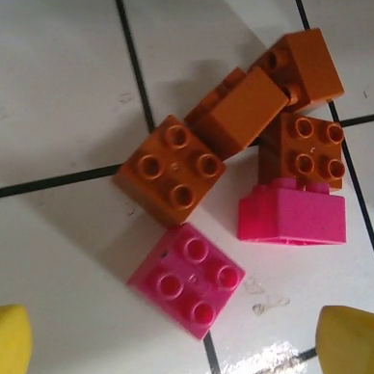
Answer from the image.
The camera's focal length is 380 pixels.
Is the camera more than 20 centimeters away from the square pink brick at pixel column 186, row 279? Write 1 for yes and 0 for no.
0
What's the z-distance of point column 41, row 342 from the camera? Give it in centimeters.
Roughly 13.7 centimeters
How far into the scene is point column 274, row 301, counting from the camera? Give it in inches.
Roughly 6.8 inches
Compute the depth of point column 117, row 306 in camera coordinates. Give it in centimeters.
Roughly 14.9 centimeters
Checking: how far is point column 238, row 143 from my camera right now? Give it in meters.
Roughly 0.144 meters
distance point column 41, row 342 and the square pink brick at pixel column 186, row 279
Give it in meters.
Roughly 0.058 meters
